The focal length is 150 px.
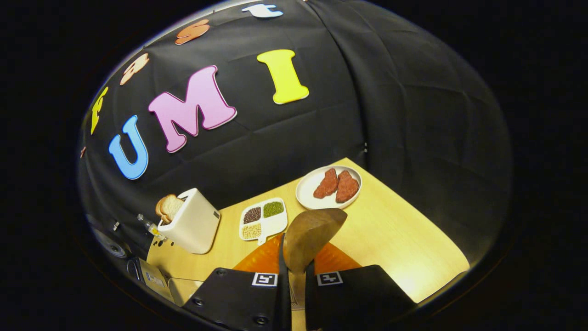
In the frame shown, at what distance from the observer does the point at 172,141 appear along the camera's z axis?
0.457m

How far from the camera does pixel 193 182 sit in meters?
0.557

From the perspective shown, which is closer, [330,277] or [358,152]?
[330,277]

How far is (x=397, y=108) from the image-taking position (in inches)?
20.44

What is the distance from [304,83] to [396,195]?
0.604 meters

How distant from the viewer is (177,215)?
301 millimetres

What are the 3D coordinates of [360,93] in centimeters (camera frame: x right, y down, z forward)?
(34.7, -45.6, 62.8)

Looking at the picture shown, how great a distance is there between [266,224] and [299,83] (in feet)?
2.062

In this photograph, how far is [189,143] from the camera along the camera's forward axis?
49.3 cm

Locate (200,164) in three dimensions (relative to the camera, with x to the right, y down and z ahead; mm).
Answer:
(-405, -23, 543)

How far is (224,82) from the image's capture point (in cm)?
44.9

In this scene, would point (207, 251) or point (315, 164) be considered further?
point (315, 164)

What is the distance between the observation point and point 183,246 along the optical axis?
0.996ft

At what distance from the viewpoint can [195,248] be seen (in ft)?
1.037

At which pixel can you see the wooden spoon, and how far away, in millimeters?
(312, 235), 79 millimeters

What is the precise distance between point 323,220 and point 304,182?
1.351 feet

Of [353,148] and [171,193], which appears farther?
[353,148]

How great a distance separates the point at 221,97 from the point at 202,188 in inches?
18.00
